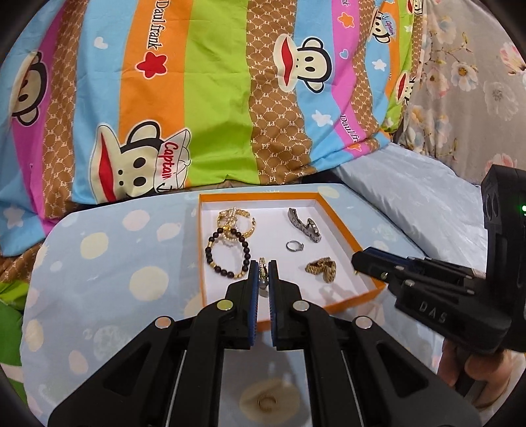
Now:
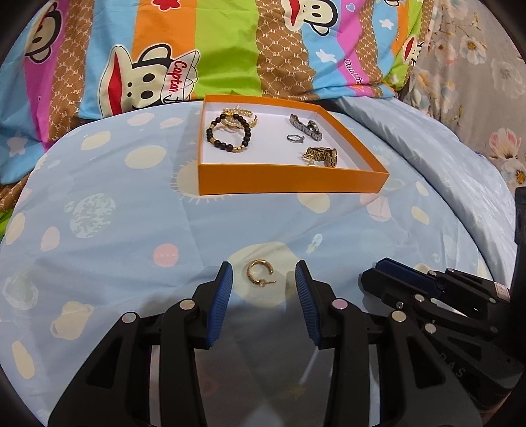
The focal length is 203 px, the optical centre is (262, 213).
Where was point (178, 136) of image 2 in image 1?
[177, 255]
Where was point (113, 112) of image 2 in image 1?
[108, 199]
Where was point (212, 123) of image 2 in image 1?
[210, 240]
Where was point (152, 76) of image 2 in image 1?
[143, 161]
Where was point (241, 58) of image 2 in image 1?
[235, 133]
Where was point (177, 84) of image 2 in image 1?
[169, 168]
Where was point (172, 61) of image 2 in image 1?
[162, 142]
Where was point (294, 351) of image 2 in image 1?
out of view
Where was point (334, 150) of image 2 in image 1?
[333, 262]
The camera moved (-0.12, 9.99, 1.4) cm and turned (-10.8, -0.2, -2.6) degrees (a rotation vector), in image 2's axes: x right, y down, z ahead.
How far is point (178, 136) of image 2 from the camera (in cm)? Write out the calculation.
Match in image 1: (177, 255)
Lens distortion: too large to triangulate
Depth ≈ 22.7 cm
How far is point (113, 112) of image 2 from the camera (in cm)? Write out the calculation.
Match in image 1: (108, 199)
Lens distortion: too large to triangulate
Depth ≈ 27.9 cm
